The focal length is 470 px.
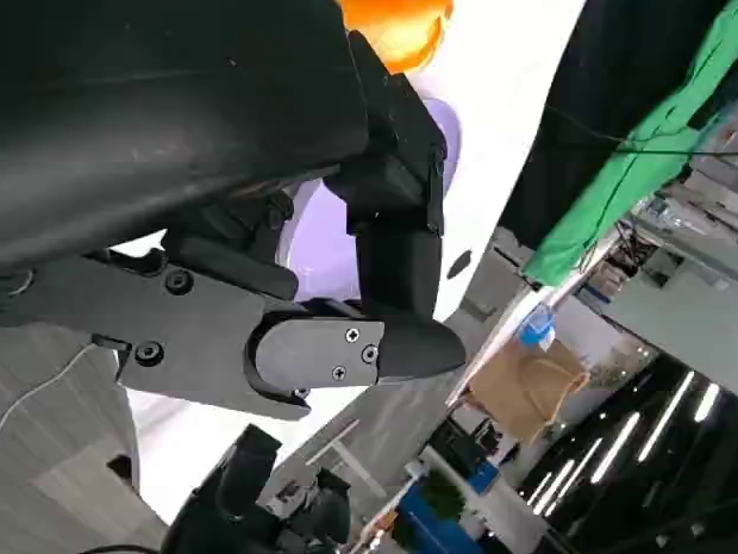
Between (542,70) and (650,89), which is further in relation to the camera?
(650,89)

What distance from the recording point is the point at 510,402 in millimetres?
1356

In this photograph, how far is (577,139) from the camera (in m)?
0.76

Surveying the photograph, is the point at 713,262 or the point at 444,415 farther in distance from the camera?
the point at 444,415

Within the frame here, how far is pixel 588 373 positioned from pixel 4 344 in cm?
149.8

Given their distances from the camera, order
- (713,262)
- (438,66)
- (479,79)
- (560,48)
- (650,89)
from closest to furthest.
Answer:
(438,66), (479,79), (560,48), (650,89), (713,262)

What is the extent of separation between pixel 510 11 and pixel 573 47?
1.215 feet

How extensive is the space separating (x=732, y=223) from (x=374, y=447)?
426.6 centimetres

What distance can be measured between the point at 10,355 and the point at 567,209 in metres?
1.23

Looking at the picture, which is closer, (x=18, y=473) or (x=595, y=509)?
(x=18, y=473)

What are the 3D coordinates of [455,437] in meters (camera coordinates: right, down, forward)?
(1.194, 2.237, 6.463)

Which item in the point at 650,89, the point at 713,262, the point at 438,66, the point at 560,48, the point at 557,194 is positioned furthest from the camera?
the point at 713,262

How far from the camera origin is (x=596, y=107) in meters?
0.71

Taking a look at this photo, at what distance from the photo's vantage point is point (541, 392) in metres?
1.34

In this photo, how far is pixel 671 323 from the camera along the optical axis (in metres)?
1.17

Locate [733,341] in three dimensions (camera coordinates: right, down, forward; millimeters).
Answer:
(887, 157, 1112)

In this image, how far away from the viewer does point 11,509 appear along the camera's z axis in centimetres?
133.3

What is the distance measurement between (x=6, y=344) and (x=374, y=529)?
3234mm

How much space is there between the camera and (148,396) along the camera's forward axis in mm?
335

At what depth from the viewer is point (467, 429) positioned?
648.7 centimetres

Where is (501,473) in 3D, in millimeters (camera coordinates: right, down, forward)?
(1802, 2683, 6307)

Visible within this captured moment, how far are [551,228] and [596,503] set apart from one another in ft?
16.54

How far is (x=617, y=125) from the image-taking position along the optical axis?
702 mm
